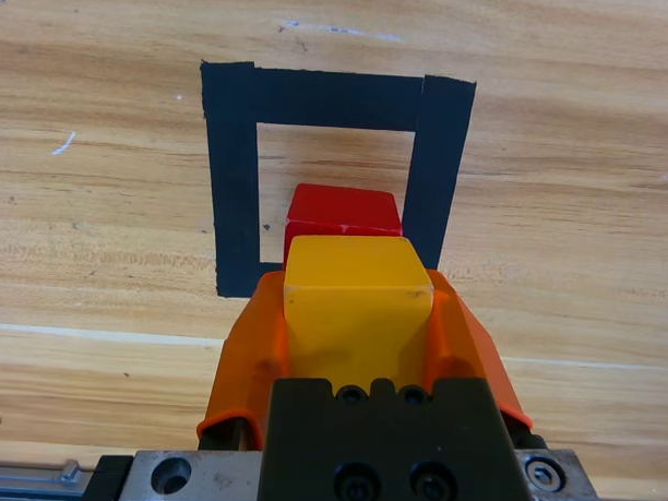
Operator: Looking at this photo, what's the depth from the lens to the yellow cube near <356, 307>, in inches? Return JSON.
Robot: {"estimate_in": 4.5}
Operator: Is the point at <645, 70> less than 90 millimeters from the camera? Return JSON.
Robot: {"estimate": false}
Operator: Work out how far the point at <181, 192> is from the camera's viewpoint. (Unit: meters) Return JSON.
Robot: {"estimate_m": 0.183}
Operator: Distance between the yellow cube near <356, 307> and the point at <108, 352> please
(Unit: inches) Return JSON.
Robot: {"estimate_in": 6.7}
